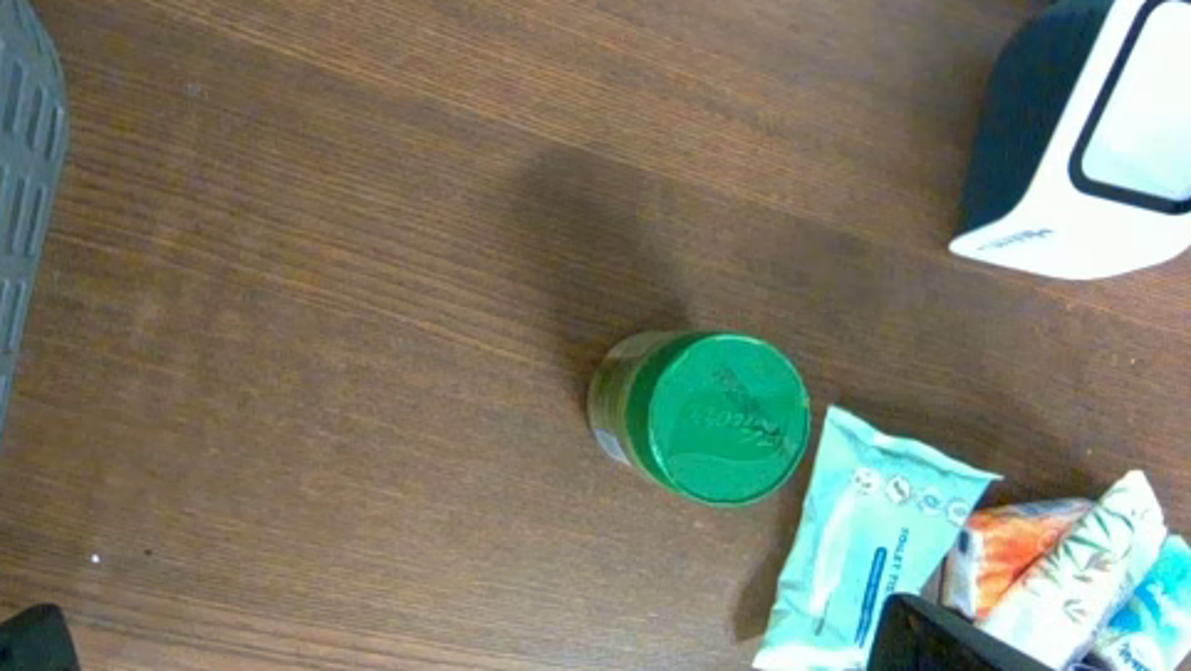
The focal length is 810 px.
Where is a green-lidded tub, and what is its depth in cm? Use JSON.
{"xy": [694, 392], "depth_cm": 29.7}
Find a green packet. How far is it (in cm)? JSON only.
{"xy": [892, 493], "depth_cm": 37.6}
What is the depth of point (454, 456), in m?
0.374
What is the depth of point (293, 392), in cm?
36.2
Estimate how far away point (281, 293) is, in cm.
36.0
